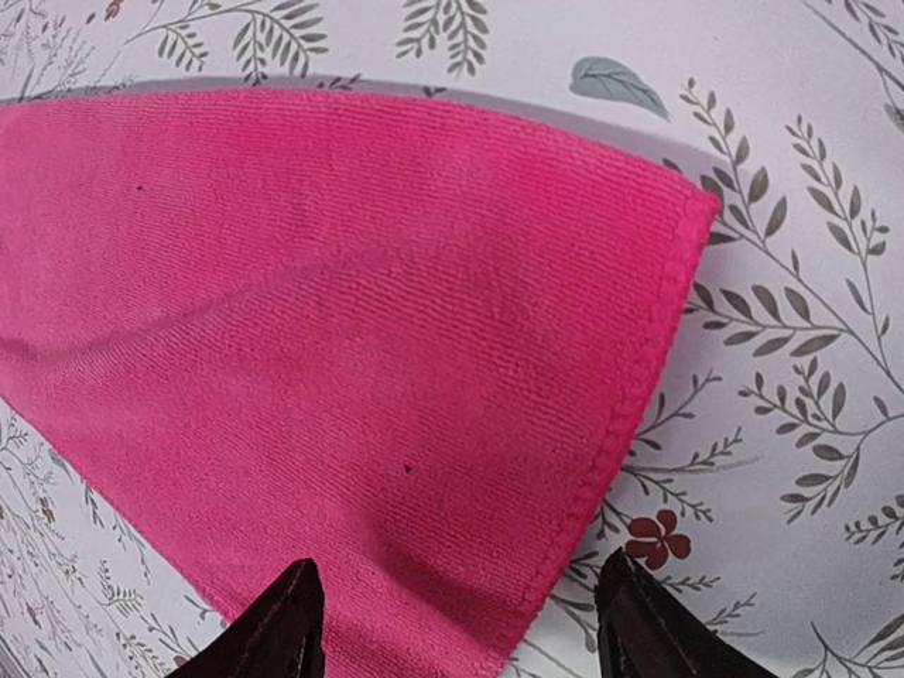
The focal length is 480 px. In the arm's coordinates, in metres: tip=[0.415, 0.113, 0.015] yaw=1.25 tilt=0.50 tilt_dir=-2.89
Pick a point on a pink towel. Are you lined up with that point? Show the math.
Pink towel: pixel (353, 332)
Where the gripper would land: (468, 569)
Gap right in the picture ≈ -0.025 m
Gap up in the picture ≈ 0.053 m
Picture right, in the arm's axes = (cos(yaw), sin(yaw)) = (cos(1.25), sin(1.25)) = (0.315, 0.949)
Picture up, in the arm's axes = (-sin(yaw), cos(yaw)) = (-0.949, 0.315)
Move = gap right · picture right + gap up · picture up = -0.025 · (0.315, 0.949) + 0.053 · (-0.949, 0.315) = (-0.058, -0.007) m
Target = tip + move = (0.415, 0.113) + (-0.058, -0.007) = (0.357, 0.106) m
Length of the move = √((-0.058)² + (-0.007)²) = 0.058 m
Lined up (within 0.02 m)? 0.058 ≥ 0.02, so no
